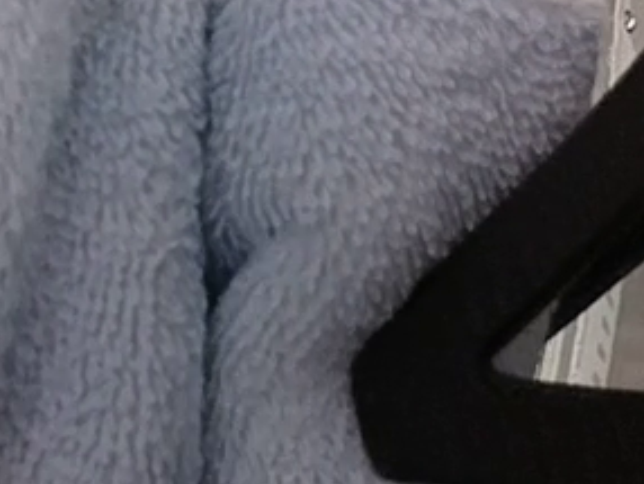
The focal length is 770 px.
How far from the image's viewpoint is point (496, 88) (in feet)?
0.25

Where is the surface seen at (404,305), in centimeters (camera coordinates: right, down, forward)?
(0.8, 0.6, 7.7)

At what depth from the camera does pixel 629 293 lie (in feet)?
1.10

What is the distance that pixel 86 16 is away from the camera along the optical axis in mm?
72

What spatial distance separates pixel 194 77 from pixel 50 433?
39mm

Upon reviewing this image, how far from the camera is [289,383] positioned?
76 millimetres

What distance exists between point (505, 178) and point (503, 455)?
0.093ft

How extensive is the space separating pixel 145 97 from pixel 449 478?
49 millimetres

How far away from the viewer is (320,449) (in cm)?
7.6

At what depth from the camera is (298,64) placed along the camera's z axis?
0.08 m

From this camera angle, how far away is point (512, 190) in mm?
73

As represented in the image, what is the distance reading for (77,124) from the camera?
0.07 m

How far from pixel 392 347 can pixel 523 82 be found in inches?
1.22

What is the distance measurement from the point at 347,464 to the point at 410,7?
47mm

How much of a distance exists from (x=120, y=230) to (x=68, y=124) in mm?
12

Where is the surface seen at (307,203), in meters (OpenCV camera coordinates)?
(-0.001, -0.004, 0.076)

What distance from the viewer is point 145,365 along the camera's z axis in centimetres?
7.2

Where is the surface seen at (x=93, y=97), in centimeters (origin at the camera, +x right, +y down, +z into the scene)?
(-2.3, -1.4, 7.3)
